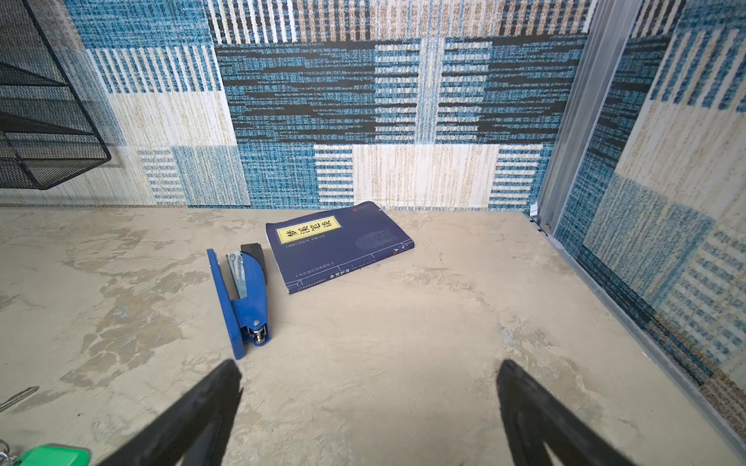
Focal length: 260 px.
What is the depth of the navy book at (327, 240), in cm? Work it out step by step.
Real size ~ 18.2 cm
Edges: (276, 260), (389, 218)
Size in pixels = sqrt((389 - 276)**2 + (260 - 218)**2) = 121 px
Depth = focal length * real size / size in pixels = 260 * 18.2 / 121 = 39.1 cm
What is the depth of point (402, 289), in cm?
31.7
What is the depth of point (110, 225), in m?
0.454
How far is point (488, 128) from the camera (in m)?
0.440
